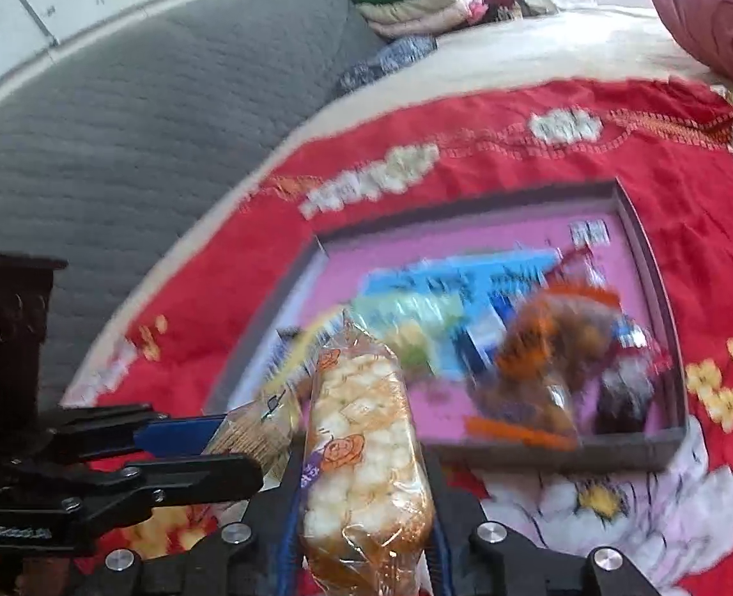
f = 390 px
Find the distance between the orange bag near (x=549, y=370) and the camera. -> around 149 millimeters
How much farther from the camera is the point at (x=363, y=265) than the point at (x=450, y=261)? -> around 54 millimeters
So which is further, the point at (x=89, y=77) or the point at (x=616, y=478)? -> the point at (x=89, y=77)
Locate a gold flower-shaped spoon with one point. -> gold flower-shaped spoon not found
